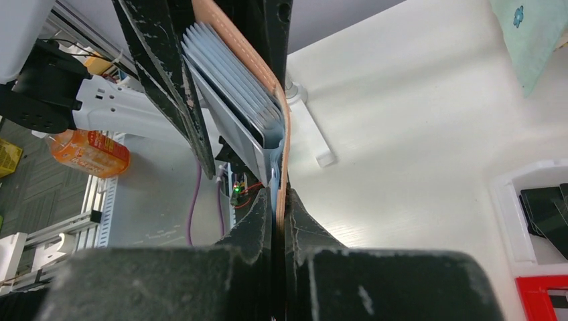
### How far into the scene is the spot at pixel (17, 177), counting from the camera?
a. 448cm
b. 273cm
b

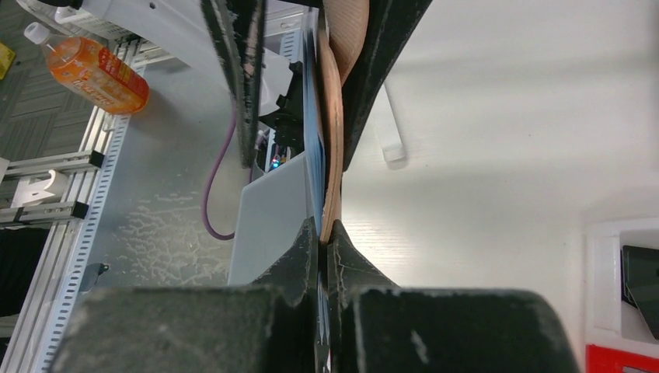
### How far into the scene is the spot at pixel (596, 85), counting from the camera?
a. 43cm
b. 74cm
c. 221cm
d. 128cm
a

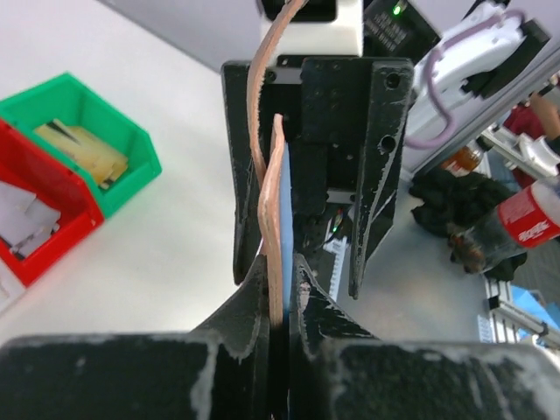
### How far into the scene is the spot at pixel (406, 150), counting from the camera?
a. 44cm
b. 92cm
b

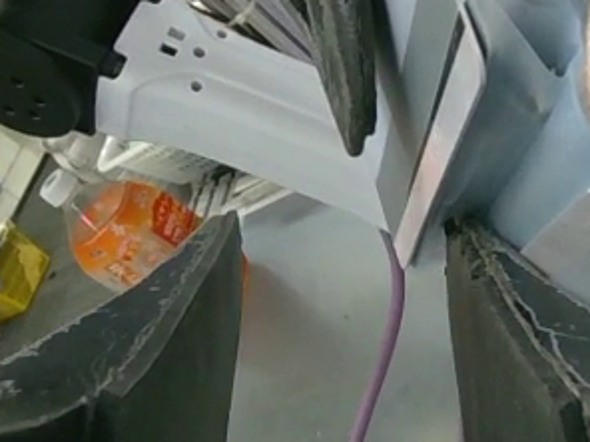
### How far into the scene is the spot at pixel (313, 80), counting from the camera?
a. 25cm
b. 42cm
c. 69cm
b

